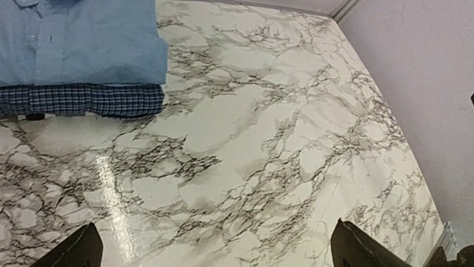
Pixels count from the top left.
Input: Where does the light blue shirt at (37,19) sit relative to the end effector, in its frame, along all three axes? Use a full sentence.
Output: The light blue shirt at (37,19) is 200 millimeters to the left, 57 millimeters up and 214 millimeters forward.
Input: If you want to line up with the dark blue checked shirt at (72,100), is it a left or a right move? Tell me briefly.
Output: Pretty sure it's left.
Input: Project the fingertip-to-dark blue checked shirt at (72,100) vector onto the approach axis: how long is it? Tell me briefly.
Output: 187 millimeters forward.
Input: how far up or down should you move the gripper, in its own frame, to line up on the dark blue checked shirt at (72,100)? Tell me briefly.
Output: Move 30 millimeters down.
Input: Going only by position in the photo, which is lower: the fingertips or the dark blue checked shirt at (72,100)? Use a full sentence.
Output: The fingertips are lower in the photo.
